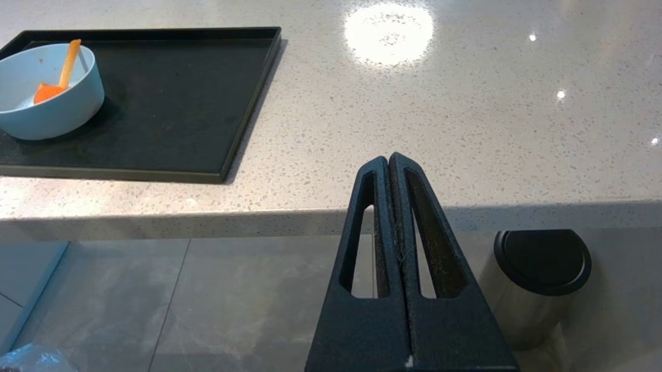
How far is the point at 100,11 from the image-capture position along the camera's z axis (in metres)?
0.587

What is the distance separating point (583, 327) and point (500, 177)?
29.13 inches

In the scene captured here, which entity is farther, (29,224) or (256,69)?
(256,69)

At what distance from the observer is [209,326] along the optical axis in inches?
42.11

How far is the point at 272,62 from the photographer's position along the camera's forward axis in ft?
1.493

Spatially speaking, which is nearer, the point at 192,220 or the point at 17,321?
the point at 192,220

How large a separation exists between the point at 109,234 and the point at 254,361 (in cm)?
75.1

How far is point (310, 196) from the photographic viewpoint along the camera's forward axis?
0.332 m

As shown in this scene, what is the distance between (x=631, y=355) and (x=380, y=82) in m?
0.701

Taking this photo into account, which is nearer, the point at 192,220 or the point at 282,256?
the point at 192,220

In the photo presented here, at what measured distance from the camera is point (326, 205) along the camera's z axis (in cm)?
32.3

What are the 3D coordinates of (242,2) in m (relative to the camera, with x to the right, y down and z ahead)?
(-0.121, -0.253, 0.565)

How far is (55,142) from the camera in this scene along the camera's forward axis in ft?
1.334

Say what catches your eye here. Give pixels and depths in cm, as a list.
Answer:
- dish [37,117]: 38.5 cm
- tray [170,102]: 42.8 cm
- black-lidded cylinder [542,263]: 77.3 cm

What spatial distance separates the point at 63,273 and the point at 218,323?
20.46 inches

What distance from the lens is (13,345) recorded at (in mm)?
1091

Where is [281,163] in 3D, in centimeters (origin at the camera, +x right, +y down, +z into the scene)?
(-4.3, -1.9, 35.9)

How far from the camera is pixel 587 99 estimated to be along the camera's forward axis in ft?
1.225
